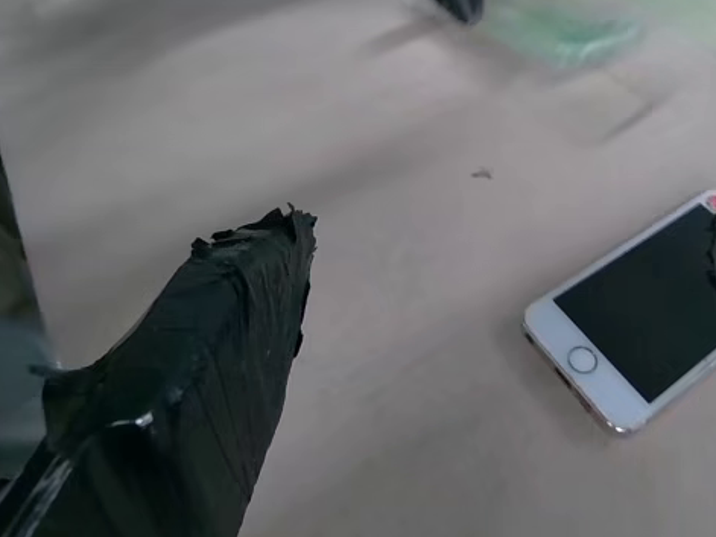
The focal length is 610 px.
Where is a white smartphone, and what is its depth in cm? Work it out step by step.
Position in the image: (631, 330)
Edge pixels: (618, 246), (714, 366)
Span in pixels = √((714 - 618)² + (366 - 246)²) = 154 px
True span ≈ 5.4 cm
Depth = focal length × true span / span in pixels = 610 × 5.4 / 154 = 21.4 cm
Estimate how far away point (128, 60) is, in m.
0.313
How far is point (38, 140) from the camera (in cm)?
27.3
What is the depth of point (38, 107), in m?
0.288
